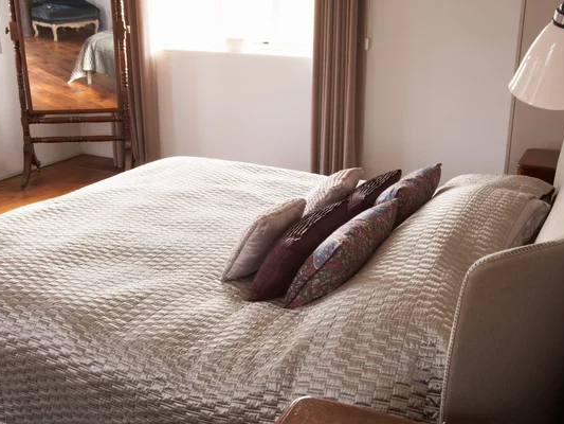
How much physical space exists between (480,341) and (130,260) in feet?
3.76

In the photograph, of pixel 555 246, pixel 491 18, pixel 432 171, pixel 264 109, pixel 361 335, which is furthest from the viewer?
pixel 264 109

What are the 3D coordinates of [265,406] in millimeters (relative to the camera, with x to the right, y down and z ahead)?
(-35, 403, 1361)

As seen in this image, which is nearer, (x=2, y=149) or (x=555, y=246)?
(x=555, y=246)

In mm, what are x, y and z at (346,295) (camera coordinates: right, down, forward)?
(148, 191, 1508)

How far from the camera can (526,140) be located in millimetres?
2966

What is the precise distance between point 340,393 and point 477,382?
0.28 m

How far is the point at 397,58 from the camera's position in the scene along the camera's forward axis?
3814 mm

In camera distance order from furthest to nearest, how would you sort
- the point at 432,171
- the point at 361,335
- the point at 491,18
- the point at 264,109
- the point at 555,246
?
the point at 264,109 > the point at 491,18 > the point at 432,171 > the point at 361,335 > the point at 555,246

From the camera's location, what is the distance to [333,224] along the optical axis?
1.81m

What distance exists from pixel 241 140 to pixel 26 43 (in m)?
1.50

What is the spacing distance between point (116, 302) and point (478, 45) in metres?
2.67

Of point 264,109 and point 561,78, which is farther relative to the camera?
point 264,109

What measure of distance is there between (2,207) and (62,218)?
2.00 metres

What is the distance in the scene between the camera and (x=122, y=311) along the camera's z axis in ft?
5.42

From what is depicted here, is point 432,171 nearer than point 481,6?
Yes

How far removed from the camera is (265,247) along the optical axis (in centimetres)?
182

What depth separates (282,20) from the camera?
13.6ft

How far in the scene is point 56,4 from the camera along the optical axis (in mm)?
4130

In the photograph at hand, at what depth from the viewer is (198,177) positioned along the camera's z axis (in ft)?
8.83

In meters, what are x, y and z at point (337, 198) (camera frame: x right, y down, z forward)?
(0.17, -0.04, 2.03)

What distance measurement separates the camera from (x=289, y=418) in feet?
3.43

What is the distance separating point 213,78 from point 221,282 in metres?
2.84
